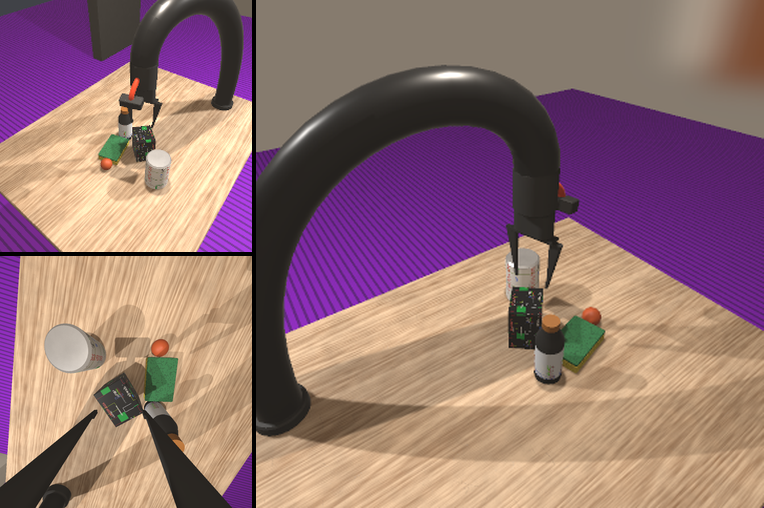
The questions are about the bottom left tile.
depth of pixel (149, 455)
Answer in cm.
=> 32 cm.
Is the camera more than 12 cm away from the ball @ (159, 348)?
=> Yep.
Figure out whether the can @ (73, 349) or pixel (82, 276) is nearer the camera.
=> The can @ (73, 349).
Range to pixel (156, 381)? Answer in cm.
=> 24 cm.
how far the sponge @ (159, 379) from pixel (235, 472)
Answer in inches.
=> 17 in.
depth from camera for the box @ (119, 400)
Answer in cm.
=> 18 cm.
